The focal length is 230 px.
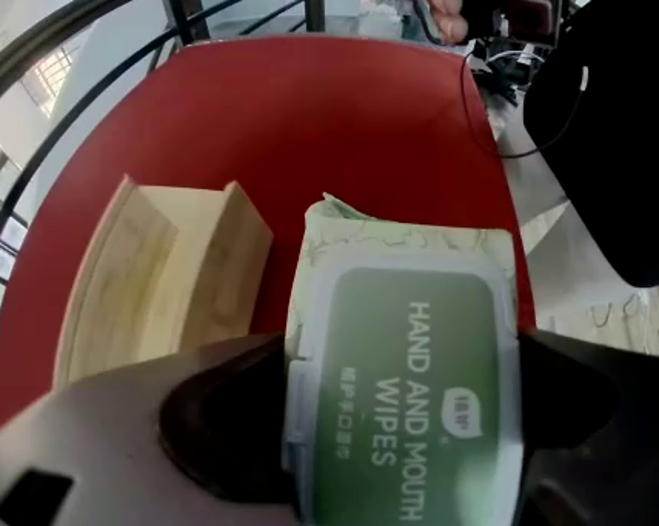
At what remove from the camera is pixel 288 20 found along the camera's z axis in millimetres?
2220

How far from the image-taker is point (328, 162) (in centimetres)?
25.3

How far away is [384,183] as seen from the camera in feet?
0.764

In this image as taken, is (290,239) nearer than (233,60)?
Yes

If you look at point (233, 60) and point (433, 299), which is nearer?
point (433, 299)

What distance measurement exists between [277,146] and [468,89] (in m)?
0.348

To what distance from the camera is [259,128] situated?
292 mm

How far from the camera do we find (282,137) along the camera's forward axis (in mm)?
278

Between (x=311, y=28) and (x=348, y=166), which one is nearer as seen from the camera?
(x=348, y=166)

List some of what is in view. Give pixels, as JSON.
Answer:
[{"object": "container", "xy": [160, 276]}, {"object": "black railing", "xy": [99, 11]}]

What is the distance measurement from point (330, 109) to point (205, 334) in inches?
12.09

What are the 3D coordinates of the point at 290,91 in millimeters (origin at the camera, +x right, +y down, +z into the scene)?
(-79, -271, 321)

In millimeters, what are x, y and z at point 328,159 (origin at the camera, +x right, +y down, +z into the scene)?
(-5, -119, 255)

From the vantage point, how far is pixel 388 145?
252mm

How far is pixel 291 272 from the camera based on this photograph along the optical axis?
0.213m

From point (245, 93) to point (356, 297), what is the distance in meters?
0.413

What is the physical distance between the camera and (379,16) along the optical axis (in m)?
2.266

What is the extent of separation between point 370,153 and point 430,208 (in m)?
0.101
